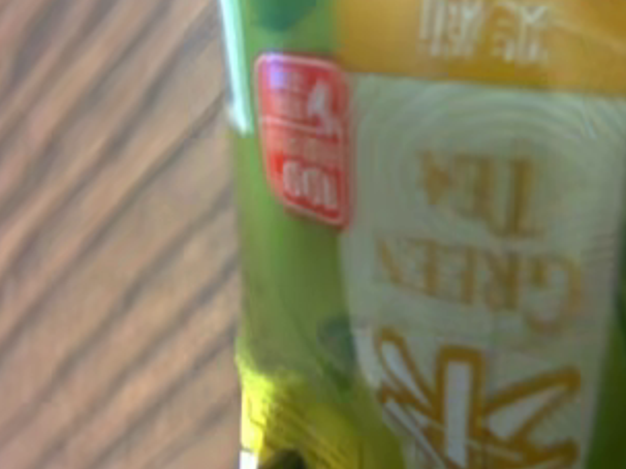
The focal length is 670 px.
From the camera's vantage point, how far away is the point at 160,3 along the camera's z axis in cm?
11.9

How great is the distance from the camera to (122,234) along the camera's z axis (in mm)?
133

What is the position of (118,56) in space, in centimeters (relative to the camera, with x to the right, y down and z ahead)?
(-3.2, -3.1, 12.4)

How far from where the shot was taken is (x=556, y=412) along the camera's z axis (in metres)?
0.06

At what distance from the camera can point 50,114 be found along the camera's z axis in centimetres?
13.1

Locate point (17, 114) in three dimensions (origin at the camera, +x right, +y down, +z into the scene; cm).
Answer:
(-5.2, -2.2, 13.3)

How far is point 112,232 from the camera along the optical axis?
0.13m

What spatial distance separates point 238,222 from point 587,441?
0.08 m

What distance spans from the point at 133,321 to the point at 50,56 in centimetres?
5.0

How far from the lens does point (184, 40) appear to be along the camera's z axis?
119mm

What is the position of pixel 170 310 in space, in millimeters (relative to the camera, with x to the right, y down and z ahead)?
(-26, 14, 134)

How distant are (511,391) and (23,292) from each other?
4.31 inches

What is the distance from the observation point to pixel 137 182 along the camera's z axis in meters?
0.13

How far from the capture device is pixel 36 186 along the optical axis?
136 millimetres

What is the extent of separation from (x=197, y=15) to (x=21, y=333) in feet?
0.24

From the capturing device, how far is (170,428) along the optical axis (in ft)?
0.46

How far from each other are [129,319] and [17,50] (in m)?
0.05

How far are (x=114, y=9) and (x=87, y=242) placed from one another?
0.141 ft
